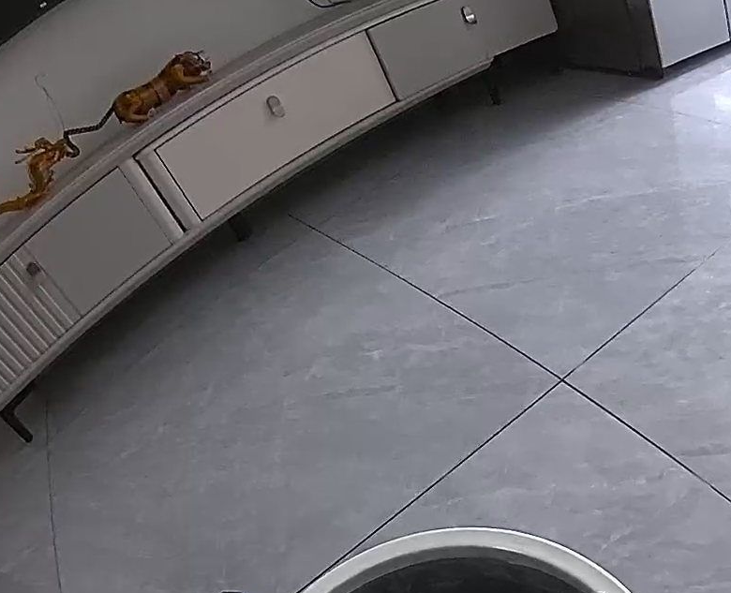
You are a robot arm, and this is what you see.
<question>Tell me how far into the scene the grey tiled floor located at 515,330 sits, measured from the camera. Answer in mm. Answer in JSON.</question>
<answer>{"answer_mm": 823}</answer>
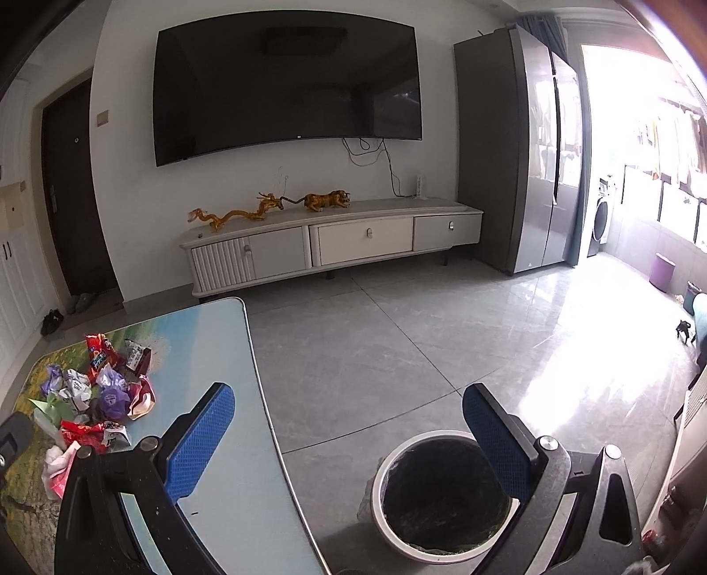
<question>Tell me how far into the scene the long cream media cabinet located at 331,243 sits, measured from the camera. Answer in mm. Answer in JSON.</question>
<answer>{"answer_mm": 1395}</answer>
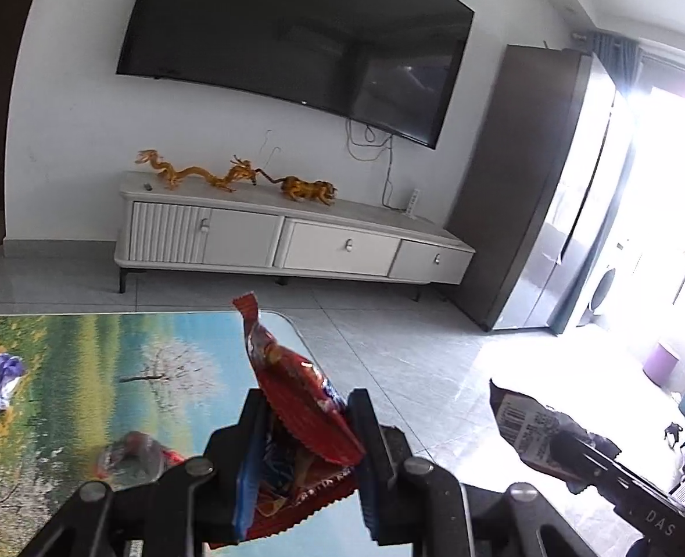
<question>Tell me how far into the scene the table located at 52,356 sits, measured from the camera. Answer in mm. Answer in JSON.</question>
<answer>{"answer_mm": 308}</answer>
